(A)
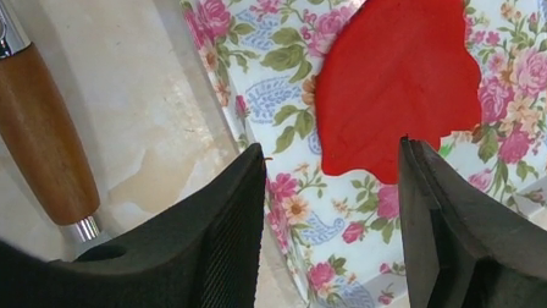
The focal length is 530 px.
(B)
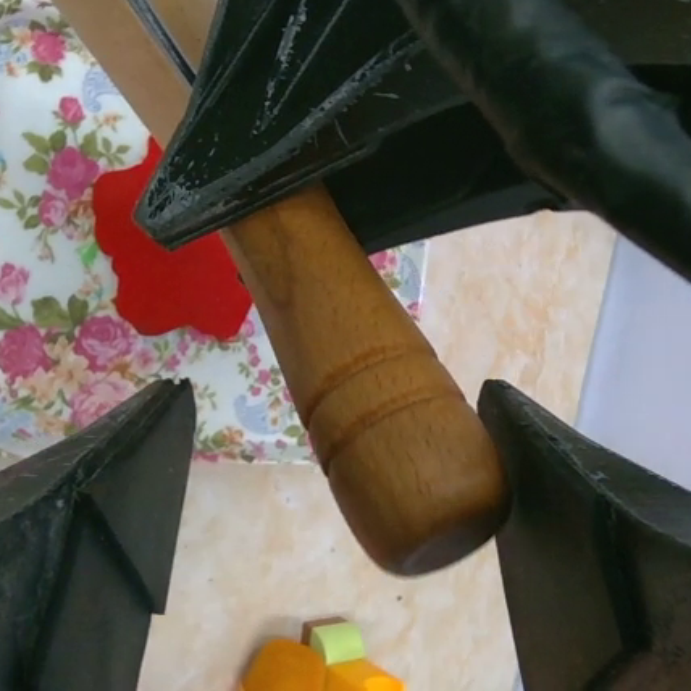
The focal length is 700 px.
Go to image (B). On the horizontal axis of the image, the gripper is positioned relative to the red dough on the right.
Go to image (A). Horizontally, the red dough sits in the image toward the right.
